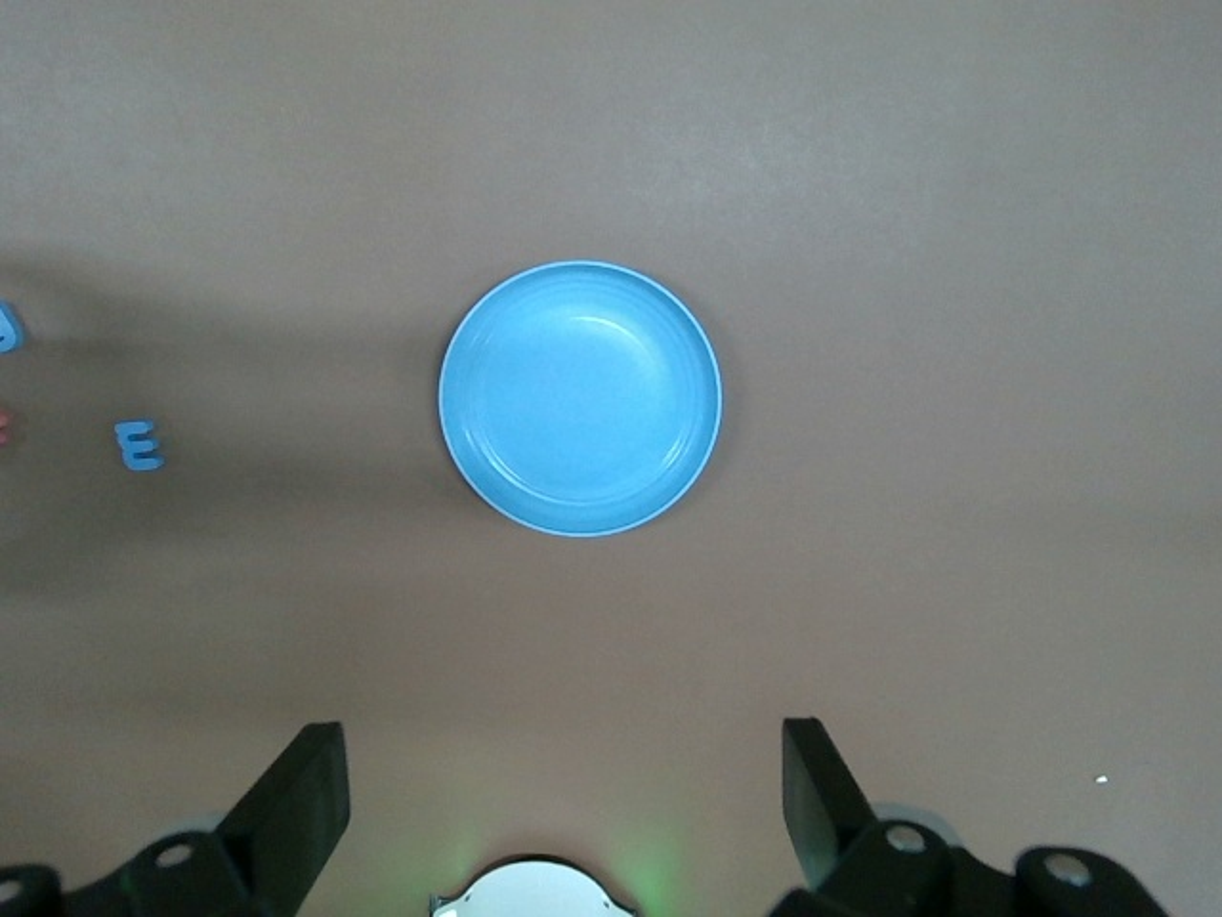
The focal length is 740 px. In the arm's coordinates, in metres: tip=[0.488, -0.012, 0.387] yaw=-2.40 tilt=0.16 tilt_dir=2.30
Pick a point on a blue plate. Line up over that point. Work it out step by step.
Blue plate: pixel (583, 400)
Going straight down, the gripper lands at: (595, 396)
Offset right in the picture: about -0.009 m
Offset up in the picture: about -0.003 m
Picture right, in the arm's axes = (cos(yaw), sin(yaw)) = (cos(-2.40), sin(-2.40)) = (-0.737, -0.675)
Picture up, in the arm's axes = (-sin(yaw), cos(yaw)) = (0.675, -0.737)
Move = offset right * picture right + offset up * picture up = -0.009 * (-0.737, -0.675) + (-0.003) * (0.675, -0.737) = (0.005, 0.008) m
New position = tip + move = (0.488, -0.012) + (0.005, 0.008) = (0.493, -0.004) m
Distance to move = sqrt(0.005^2 + 0.008^2) = 0.009 m
Already lined up (within 0.02 m)? 0.009 < 0.02, so yes
